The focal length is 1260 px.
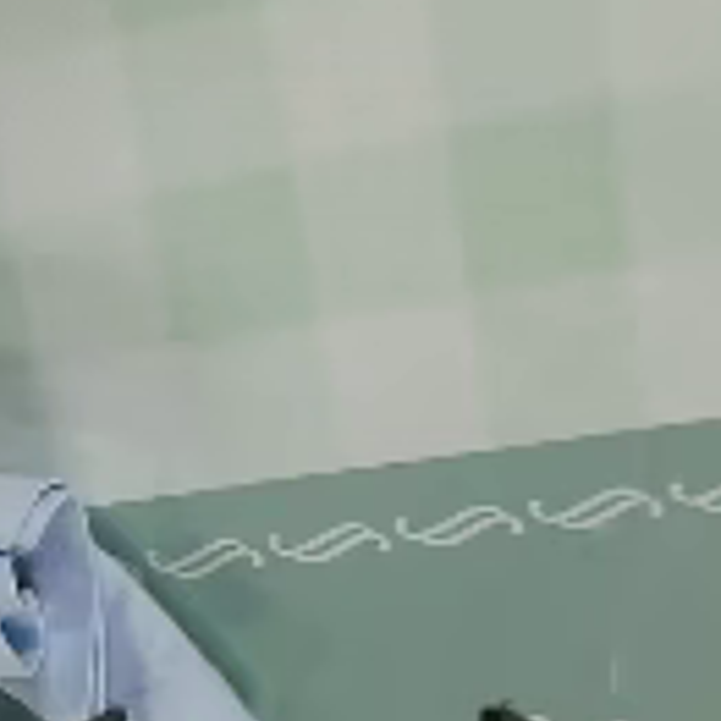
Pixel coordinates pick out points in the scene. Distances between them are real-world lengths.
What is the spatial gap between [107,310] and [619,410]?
0.451 ft

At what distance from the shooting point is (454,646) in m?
0.333

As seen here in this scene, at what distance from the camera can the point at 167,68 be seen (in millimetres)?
333

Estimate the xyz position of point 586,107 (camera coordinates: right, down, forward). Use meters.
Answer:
(0.055, -0.061, 0.320)

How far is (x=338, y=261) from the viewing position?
13.03 inches

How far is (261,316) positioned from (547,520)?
9.2 cm

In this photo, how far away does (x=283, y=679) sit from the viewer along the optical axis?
0.341 m

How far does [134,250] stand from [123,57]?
4.9cm

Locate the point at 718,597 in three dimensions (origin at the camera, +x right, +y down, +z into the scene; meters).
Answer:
(0.091, 0.060, 0.322)

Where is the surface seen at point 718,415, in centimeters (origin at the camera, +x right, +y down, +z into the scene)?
(8.9, 1.4, 32.0)

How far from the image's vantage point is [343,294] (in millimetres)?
332

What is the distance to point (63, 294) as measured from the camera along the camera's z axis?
343mm

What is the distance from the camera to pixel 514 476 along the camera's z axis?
0.328m

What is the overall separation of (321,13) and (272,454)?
0.113 meters

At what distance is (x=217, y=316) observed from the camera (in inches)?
13.27

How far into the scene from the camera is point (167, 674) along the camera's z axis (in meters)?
0.345

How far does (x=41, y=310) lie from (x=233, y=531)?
0.080m

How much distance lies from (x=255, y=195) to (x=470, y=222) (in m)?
0.056
